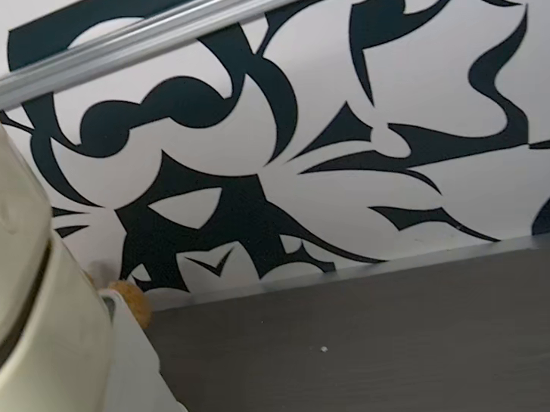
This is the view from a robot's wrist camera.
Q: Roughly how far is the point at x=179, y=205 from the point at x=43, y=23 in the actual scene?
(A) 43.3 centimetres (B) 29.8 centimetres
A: (B)
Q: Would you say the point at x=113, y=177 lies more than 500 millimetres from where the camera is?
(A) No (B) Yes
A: (B)
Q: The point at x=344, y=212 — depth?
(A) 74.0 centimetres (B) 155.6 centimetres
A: (A)
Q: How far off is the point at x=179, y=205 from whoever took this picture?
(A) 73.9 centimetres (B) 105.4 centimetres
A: (A)
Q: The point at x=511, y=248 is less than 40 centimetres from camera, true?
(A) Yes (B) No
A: (B)
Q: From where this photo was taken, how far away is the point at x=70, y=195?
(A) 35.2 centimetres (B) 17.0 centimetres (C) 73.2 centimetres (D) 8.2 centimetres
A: (C)
